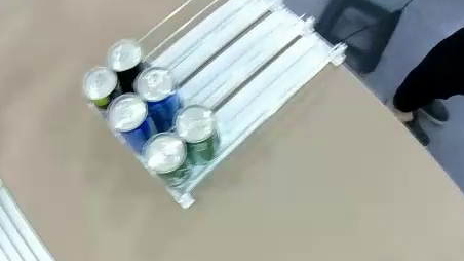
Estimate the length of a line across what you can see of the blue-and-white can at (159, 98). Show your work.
Actual size: about 4.3 cm
Endpoints: (148, 105), (176, 88)
Apparent size = sqrt((176 - 148)^2 + (105 - 88)^2) = 33 px
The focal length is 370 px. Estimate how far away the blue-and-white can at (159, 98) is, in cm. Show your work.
Distance from the camera = focal length * actual size / apparent size = 370 * 4.3 / 33 = 48.2 cm
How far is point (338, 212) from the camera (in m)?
0.574
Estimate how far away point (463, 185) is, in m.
1.476
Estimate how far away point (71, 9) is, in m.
0.653
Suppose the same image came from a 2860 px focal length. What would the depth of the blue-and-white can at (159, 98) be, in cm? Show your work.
Distance from the camera = focal length * actual size / apparent size = 2860 * 4.3 / 33 = 372.7 cm
